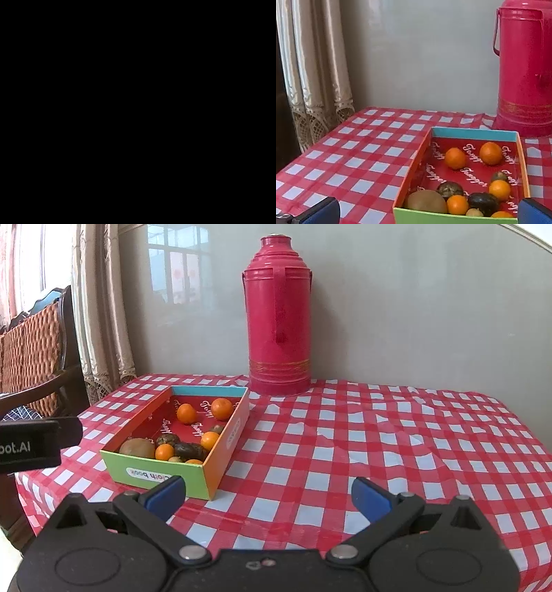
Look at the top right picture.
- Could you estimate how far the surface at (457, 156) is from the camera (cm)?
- 45.2cm
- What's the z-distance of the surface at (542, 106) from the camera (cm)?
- 52.9cm
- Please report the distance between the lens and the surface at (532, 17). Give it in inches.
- 18.4in
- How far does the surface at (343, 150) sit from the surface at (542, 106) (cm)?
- 43.5cm
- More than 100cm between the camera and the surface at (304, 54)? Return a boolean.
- false
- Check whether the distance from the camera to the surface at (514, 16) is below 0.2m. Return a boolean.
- false
